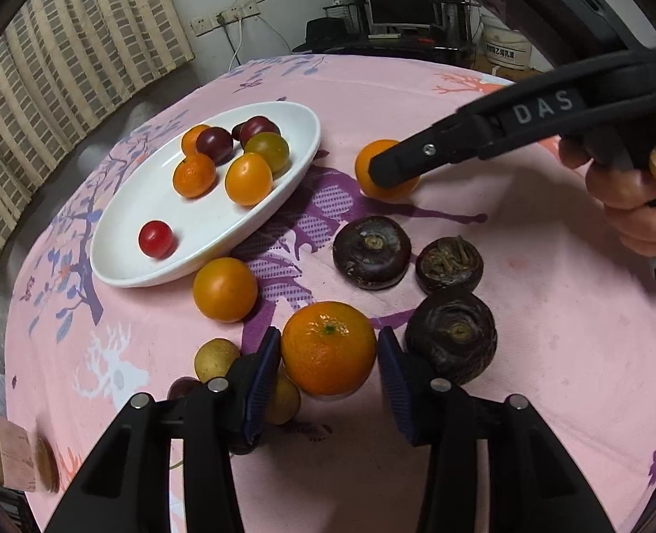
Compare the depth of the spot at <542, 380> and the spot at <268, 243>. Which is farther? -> spot at <268, 243>
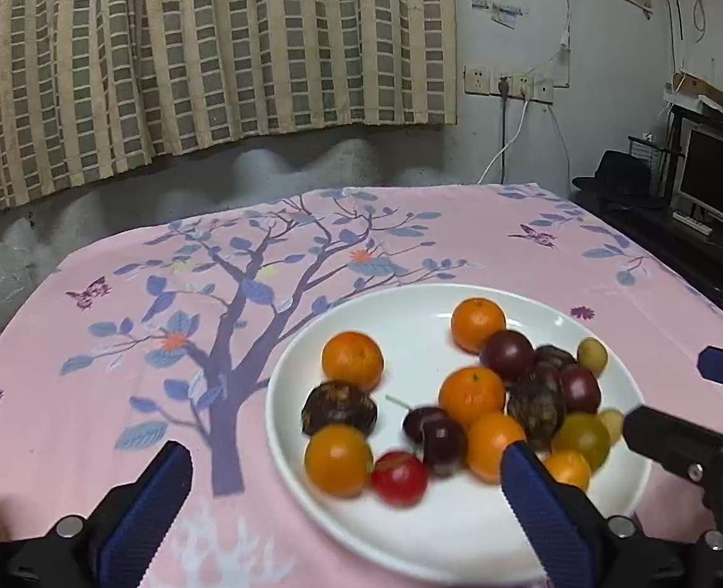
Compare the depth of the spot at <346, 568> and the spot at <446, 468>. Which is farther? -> spot at <446, 468>
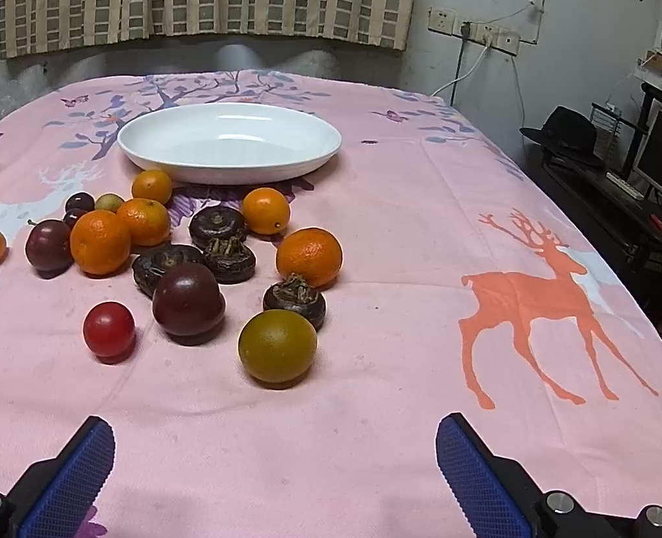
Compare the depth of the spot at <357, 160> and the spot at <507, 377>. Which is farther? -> spot at <357, 160>
